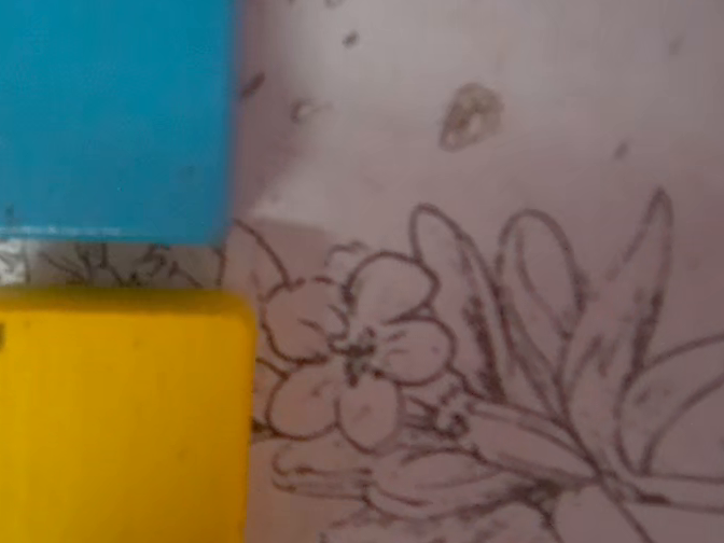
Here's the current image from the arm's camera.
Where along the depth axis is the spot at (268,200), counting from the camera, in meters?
0.086 m.
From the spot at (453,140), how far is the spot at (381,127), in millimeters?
7 mm.
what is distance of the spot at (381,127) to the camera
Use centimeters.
8.6 cm.
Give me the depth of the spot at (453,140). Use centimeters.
8.7 cm.
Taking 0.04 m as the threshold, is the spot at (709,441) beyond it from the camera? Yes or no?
Yes.
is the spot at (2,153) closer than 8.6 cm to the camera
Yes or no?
Yes.
